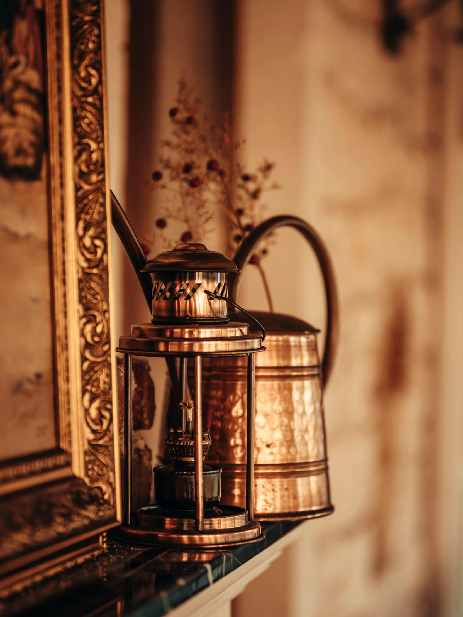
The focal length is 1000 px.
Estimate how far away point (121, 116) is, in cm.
93.3
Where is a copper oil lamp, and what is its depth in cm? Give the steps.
Location: (186, 441)
Opposite edges: (189, 244), (189, 545)
Size in the image = 545 - 244 = 301 px
True size ~ 21.7 cm
Distance from the camera = focal length * true size / size in the image = 1000 * 21.7 / 301 = 72.1 cm
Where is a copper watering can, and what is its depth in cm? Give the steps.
Location: (274, 393)
Opposite edges: (244, 240), (296, 519)
Size in the image = sqrt((296 - 244)**2 + (519 - 240)**2) = 284 px
True size ~ 23.1 cm
Distance from the camera = focal length * true size / size in the image = 1000 * 23.1 / 284 = 81.3 cm
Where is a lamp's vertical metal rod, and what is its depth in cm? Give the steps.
Location: (198, 443)
Opposite edges: (197, 355), (199, 530)
Size in the image = sqrt((199 - 197)**2 + (530 - 355)**2) = 175 px
True size ~ 12.3 cm
Distance from the camera = focal length * true size / size in the image = 1000 * 12.3 / 175 = 70.3 cm
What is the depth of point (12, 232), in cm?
63.6
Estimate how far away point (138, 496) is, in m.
0.824
